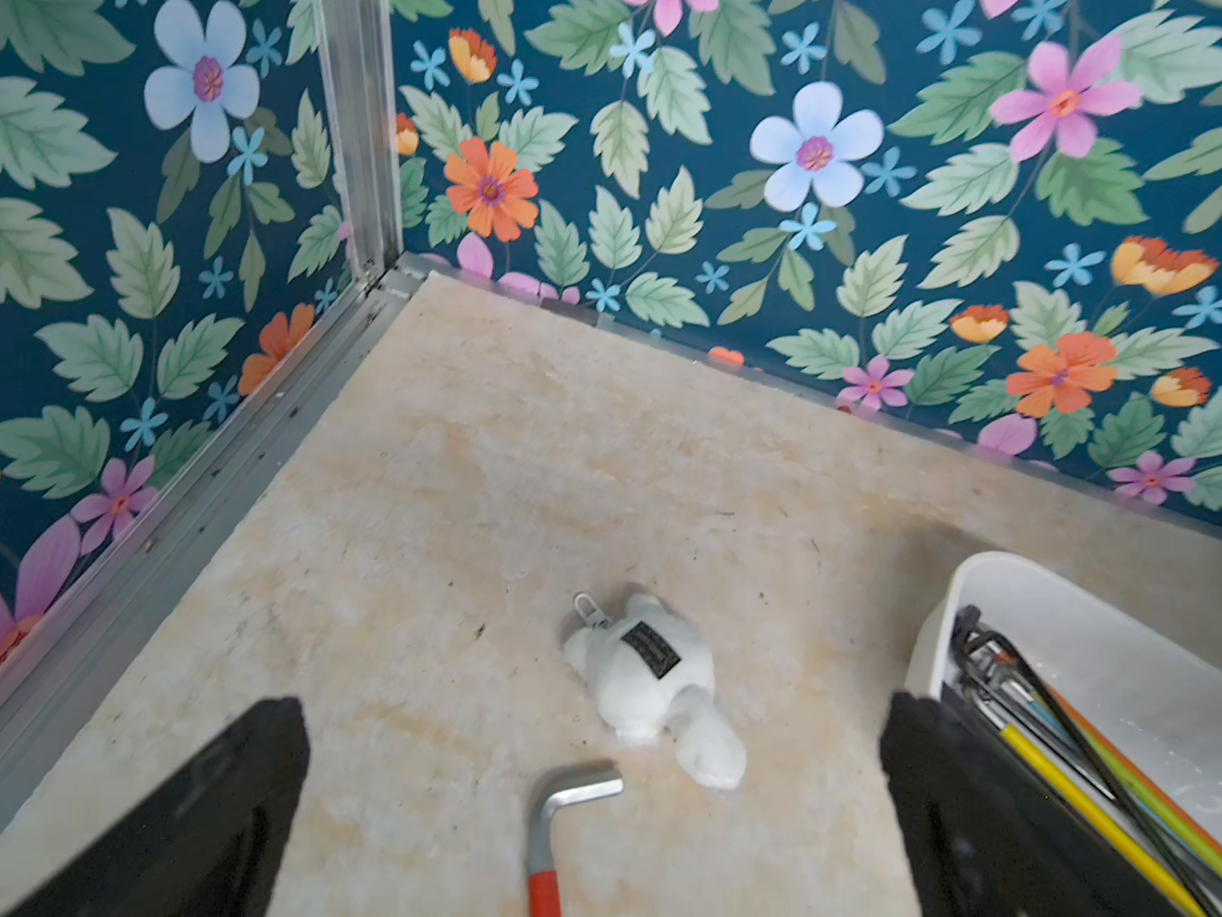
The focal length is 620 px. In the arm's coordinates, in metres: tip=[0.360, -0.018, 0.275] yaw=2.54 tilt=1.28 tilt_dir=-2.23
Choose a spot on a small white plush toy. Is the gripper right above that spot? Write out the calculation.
Small white plush toy: at (645, 664)
Where the gripper would land: below the picture
Error right in the picture ≈ 0.060 m
Error up in the picture ≈ 0.102 m
Picture right, in the arm's axes = (cos(yaw), sin(yaw)) = (cos(2.54), sin(2.54)) = (-0.824, 0.566)
Picture up, in the arm's axes = (-sin(yaw), cos(yaw)) = (-0.566, -0.824)
Move = error right * picture right + error up * picture up = 0.060 * (-0.824, 0.566) + 0.102 * (-0.566, -0.824) = (-0.107, -0.050) m
New position = tip + move = (0.360, -0.018) + (-0.107, -0.050) = (0.253, -0.068) m
Length of the move = sqrt((-0.107)^2 + (-0.050)^2) = 0.118 m
Lined up (within 0.02 m)? 0.118 >= 0.02, so no
